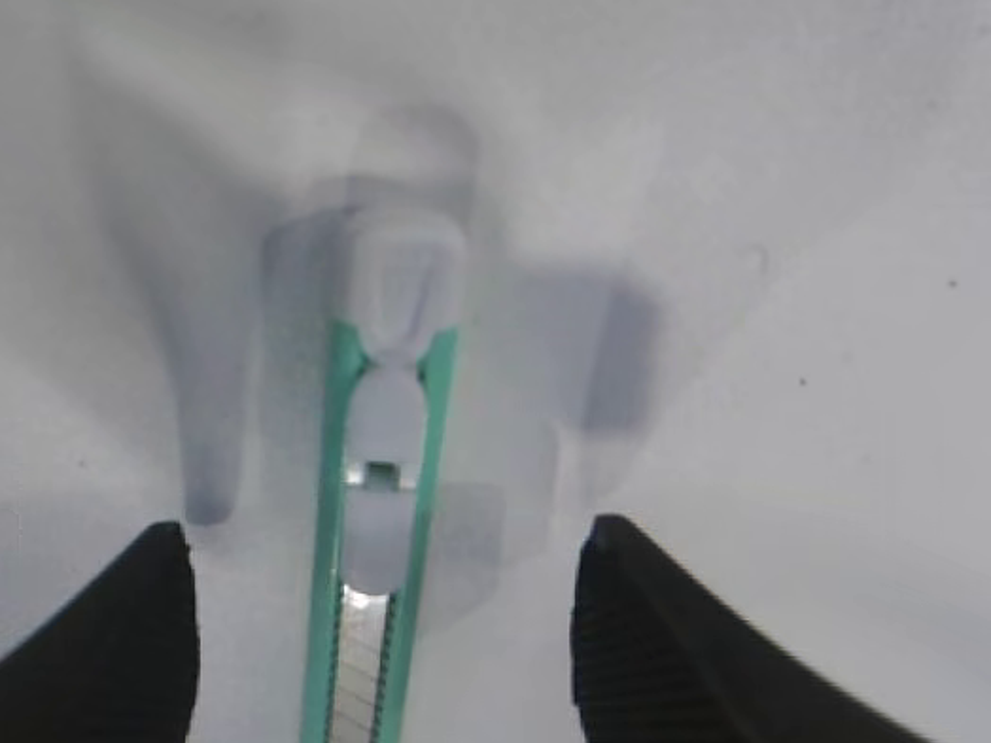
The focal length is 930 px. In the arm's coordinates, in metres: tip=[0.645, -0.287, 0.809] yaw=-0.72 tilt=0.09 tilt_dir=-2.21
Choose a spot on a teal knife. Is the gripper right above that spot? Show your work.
Teal knife: at (382, 501)
Spot straight below the gripper: (380, 546)
Error right in the image ≈ 0.001 m
Error up in the image ≈ 0.008 m
Image right, in the arm's axes = (cos(yaw), sin(yaw)) = (cos(-0.72), sin(-0.72)) = (0.752, -0.659)
Image up, in the arm's axes = (-sin(yaw), cos(yaw)) = (0.659, 0.752)
Move = error right × image right + error up × image up = 0.001 × (0.752, -0.659) + 0.008 × (0.659, 0.752) = (0.006, 0.005) m
Target = tip + move = (0.645, -0.287) + (0.006, 0.005) = (0.651, -0.282) m
Length of the move = √(0.006² + 0.005²) = 0.008 m
Lined up (within 0.02 m)? 0.008 < 0.02, so yes
